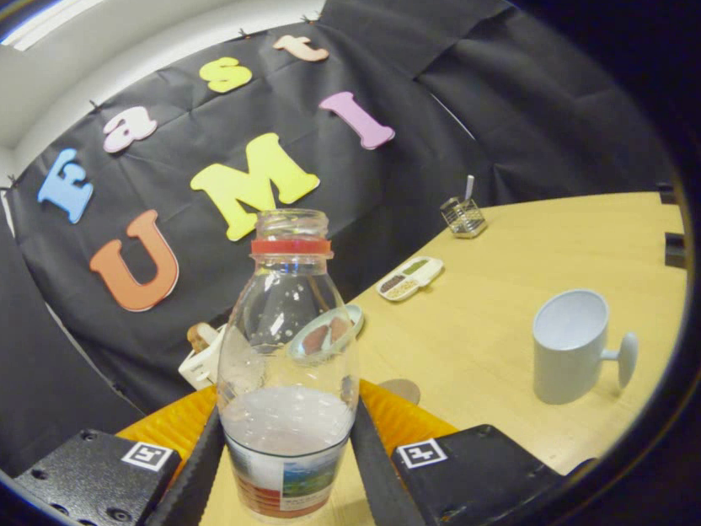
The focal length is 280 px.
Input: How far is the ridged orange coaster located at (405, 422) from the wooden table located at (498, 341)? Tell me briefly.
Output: Somewhere around 32 cm.
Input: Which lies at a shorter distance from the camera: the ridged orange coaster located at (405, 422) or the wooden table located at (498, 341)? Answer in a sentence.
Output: The closer one is the ridged orange coaster.
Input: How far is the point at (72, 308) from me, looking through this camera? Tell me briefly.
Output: 56 cm or so.
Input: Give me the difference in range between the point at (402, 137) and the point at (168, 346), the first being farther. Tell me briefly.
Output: 25 cm, approximately.
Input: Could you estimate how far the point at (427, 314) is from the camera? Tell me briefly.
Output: Somewhere near 53 cm.
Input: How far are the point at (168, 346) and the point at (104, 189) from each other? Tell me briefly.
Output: approx 69 cm
